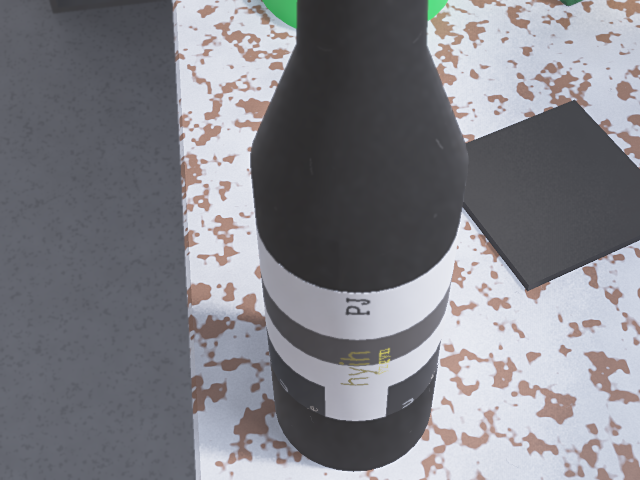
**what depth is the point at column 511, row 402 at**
around 0.386 meters

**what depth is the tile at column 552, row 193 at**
around 0.443 meters

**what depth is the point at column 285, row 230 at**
around 0.269 meters

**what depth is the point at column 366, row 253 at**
around 0.264 meters

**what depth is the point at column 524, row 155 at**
around 0.457 meters

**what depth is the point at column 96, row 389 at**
around 1.408 meters

